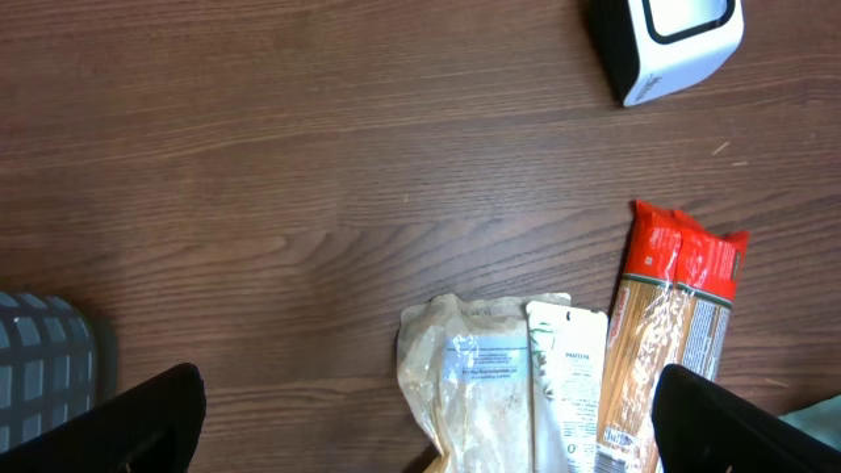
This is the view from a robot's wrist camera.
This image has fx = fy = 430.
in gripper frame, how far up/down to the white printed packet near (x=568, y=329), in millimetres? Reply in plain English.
Move the gripper 141 mm down.
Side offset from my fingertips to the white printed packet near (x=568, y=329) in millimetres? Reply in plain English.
116 mm right or so.
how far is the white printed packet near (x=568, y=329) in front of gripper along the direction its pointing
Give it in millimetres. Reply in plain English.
Still 201 mm.
